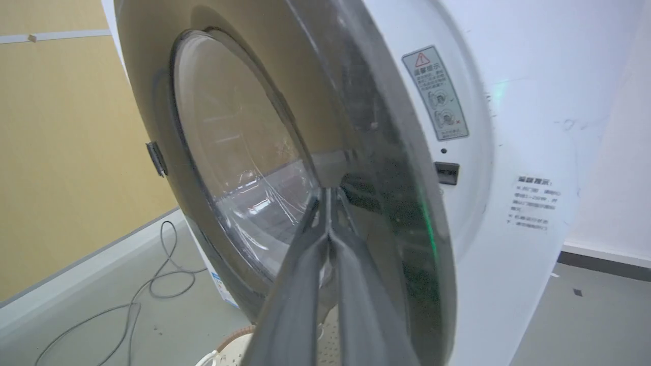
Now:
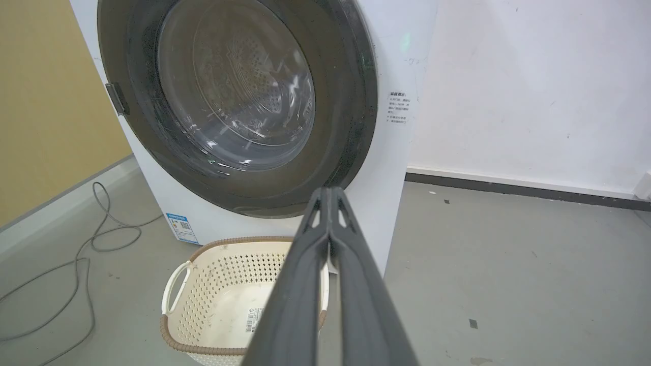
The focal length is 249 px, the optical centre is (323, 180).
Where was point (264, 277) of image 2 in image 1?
out of view
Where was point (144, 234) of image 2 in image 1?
[196, 283]
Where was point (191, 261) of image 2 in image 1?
[218, 351]
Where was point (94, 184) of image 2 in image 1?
[164, 223]
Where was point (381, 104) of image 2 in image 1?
[497, 198]
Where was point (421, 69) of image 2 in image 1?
[592, 141]
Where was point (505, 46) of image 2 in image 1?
out of view
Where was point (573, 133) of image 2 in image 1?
out of view
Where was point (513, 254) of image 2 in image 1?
out of view
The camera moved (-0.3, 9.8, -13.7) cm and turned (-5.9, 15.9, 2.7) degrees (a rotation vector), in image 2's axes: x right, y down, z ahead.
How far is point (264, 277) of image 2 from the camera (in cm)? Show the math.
Same point in image 1: out of view, so can't triangulate
Estimated depth ≈ 63.4 cm
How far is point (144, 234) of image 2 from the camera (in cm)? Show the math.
Same point in image 1: (196, 283)
Lens distortion: small
Without the rotation = (196, 283) rotated by (5.9, -15.9, -2.7) degrees = (106, 280)
Shift in y = 280 − 234 = 46 px
Pixels from centre = 280 − 180 = 100 px
Depth = (focal length × move down − pixels from centre × move ahead) ÷ shift = (249 × 9.8 − 100 × (-13.7)) ÷ 46 = (2440.2 − (-1370)) ÷ 46 = 3810.2 ÷ 46 = 82.8 cm
